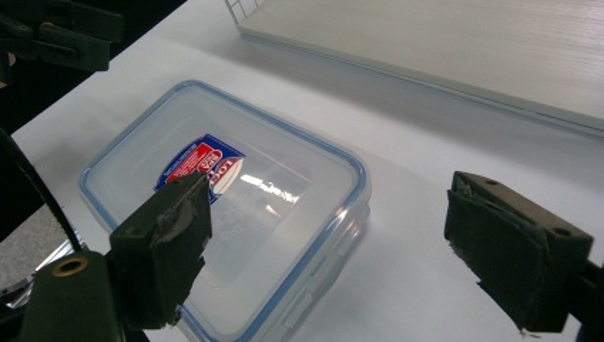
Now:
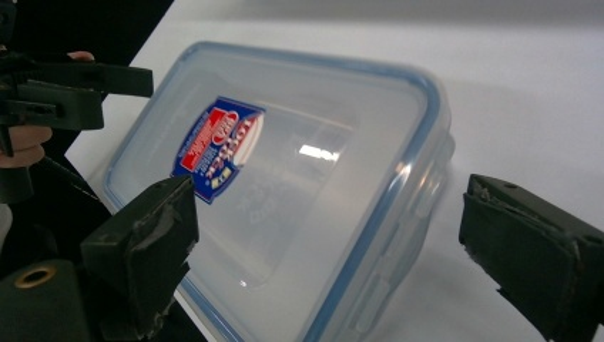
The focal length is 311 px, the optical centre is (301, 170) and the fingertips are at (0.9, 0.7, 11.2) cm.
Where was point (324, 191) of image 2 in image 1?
[280, 225]
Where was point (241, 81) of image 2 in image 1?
[228, 127]
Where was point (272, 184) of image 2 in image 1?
[242, 213]
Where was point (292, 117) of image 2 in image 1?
[265, 167]
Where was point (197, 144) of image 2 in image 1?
[182, 169]
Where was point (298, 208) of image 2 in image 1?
[259, 235]
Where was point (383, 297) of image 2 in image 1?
[307, 305]
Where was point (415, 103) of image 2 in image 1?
[350, 177]
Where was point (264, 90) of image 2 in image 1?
[245, 139]
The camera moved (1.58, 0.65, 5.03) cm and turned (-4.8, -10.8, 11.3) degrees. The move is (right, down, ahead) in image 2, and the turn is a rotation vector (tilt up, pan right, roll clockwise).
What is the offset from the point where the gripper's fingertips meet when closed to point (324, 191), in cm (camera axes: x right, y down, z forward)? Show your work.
Match in image 1: (280, 225)
Lens distortion: small
With the camera's turn undone = (280, 225) rotated by (4.8, 10.8, -11.3) degrees = (347, 196)
Shift in x = 347 - 324 = 23 px
Pixels from centre = 347 - 301 = 46 px
Depth = (focal length × move right - pixels from centre × move ahead) / shift = (311 × 1.58 - 46 × 5.03) / 23 = (491.38 - 231.38) / 23 = 260 / 23 = 11.3 cm
Right of the camera = (x - centre x) × depth / focal length = (324 - 301) × 11.3 / 311 = 0.8 cm
Down from the camera = (y - centre y) × depth / focal length = (191 - 170) × 11.3 / 311 = 0.8 cm
Offset = (right, down, depth) - fingertips = (0.8, 0.8, 11.3) - (0.9, 0.7, 11.2) = (-0.1, 0.1, 0.1) cm
Is that point where the fingertips would close? yes
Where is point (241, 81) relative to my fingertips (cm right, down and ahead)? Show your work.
Match in image 1: (228, 127)
Lens distortion: small
With the camera's turn undone = (228, 127) rotated by (4.8, 10.8, -11.3) degrees = (278, 111)
Shift in x = 278 - 241 = 37 px
Pixels from centre = 278 - 301 = -23 px
Depth = (focal length × move right - pixels from centre × move ahead) / shift = (311 × 1.58 - (-23) × 5.03) / 37 = (491.38 - (-115.69)) / 37 = 607.07 / 37 = 16.4 cm
Right of the camera = (x - centre x) × depth / focal length = (241 - 301) × 16.4 / 311 = -3.2 cm
Down from the camera = (y - centre y) × depth / focal length = (81 - 170) × 16.4 / 311 = -4.7 cm
Offset = (right, down, depth) - fingertips = (-3.2, -4.7, 16.4) - (0.9, 0.7, 11.2) = (-4.1, -5.4, 5.2) cm
Is that point where the fingertips would close? no
